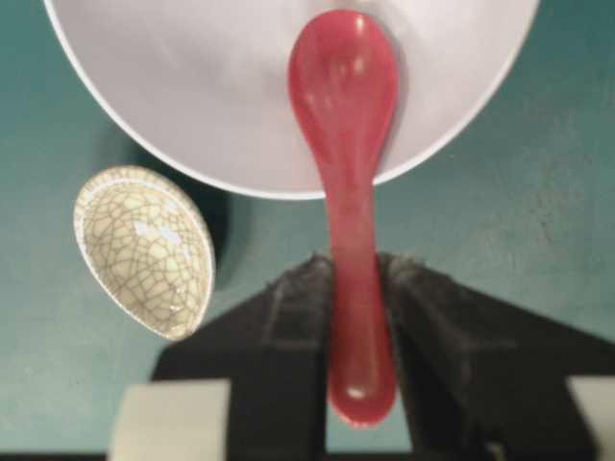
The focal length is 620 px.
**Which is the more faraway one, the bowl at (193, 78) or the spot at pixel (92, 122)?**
The spot at pixel (92, 122)

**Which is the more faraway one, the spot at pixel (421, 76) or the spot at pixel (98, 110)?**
The spot at pixel (98, 110)

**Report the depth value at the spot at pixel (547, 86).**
About 24.7 cm

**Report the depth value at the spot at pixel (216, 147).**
About 22.2 cm

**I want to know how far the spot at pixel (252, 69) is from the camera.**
About 24.0 cm

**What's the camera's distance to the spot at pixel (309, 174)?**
About 21.7 cm

